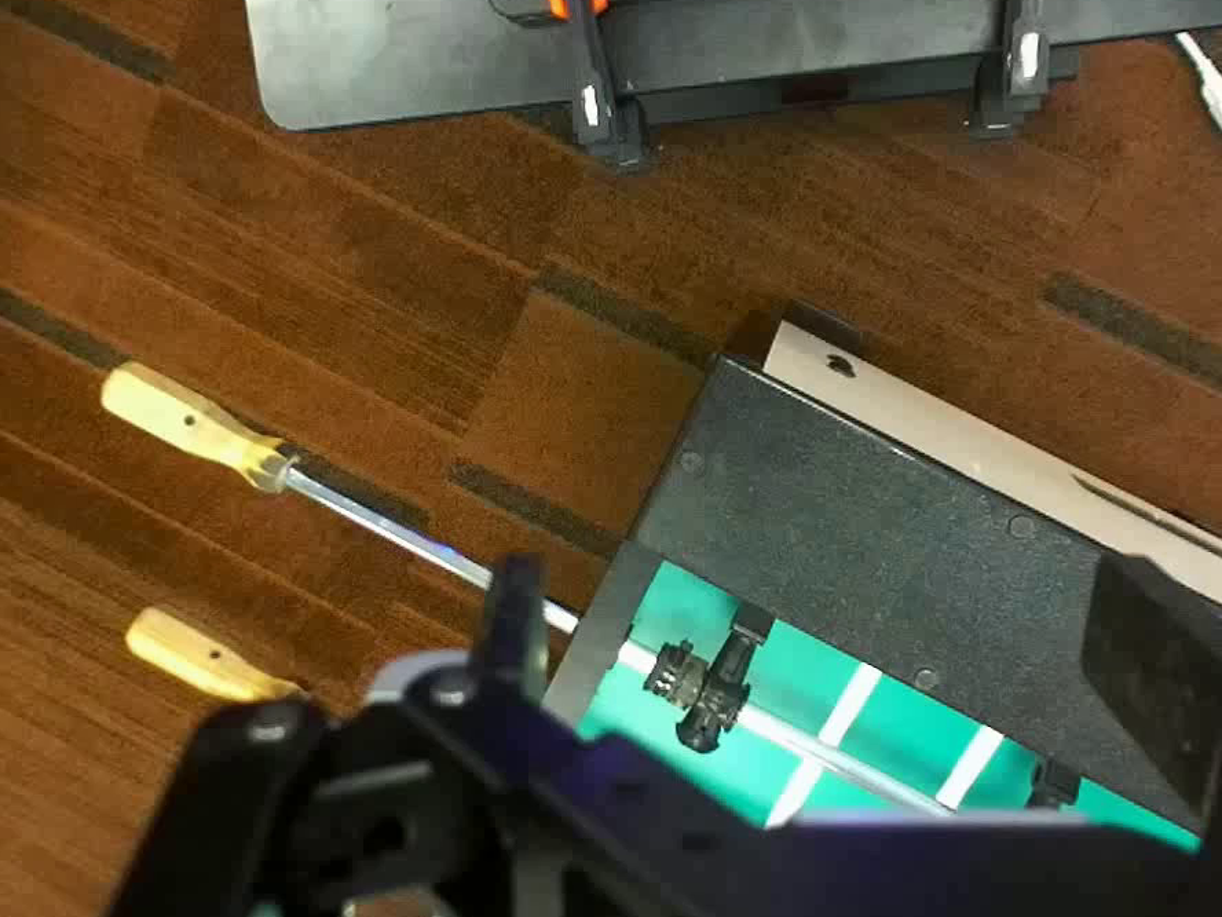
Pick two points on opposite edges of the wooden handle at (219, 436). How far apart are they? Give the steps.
Physical size ≈ 13.2 cm
Endpoints: (106, 378), (286, 471)
Apparent size = √((286 - 106)² + (471 - 378)²) = 203 px
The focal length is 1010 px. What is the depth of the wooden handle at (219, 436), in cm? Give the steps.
Distance = focal length × physical size / apparent size = 1010 × 13.2 / 203 = 65.7 cm
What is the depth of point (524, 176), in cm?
148.8
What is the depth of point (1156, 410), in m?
1.393
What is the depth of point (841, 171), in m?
1.388
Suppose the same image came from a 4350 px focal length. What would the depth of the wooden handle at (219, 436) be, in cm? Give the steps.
Distance = focal length × physical size / apparent size = 4350 × 13.2 / 203 = 282.9 cm
